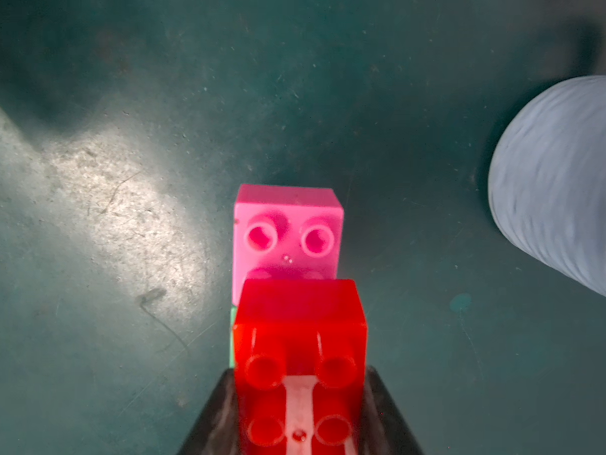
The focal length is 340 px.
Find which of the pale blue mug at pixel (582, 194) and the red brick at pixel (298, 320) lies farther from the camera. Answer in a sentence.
The pale blue mug is further away.
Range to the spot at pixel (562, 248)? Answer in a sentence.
That's 16.1 cm.
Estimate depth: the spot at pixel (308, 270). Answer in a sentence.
The depth is 9.7 cm.
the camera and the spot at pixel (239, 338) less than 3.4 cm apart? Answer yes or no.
No
